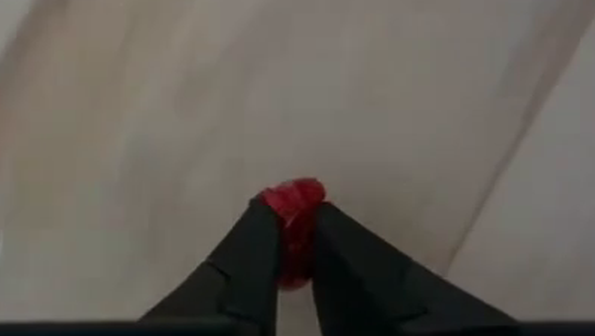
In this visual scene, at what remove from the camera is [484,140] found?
0.431 ft

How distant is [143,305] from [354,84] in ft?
0.28

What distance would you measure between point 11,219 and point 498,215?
137 mm

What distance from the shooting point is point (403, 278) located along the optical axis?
0.07 metres

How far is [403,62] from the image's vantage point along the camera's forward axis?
0.13 metres

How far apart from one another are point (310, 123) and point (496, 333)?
0.10m

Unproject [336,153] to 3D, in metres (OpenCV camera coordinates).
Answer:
(0.010, -0.004, 0.134)

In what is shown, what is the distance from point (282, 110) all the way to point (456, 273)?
2.44 inches

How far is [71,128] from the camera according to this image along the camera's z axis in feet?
0.46

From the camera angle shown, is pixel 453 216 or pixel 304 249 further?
pixel 453 216

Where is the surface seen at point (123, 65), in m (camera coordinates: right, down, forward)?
(-0.052, -0.031, 0.139)

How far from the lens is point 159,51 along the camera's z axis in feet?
0.45

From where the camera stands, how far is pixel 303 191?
108 mm

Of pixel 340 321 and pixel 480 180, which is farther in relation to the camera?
pixel 480 180

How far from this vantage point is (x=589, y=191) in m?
0.13

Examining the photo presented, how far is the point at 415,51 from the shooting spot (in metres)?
0.13

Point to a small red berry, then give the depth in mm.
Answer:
(288, 203), 104 mm
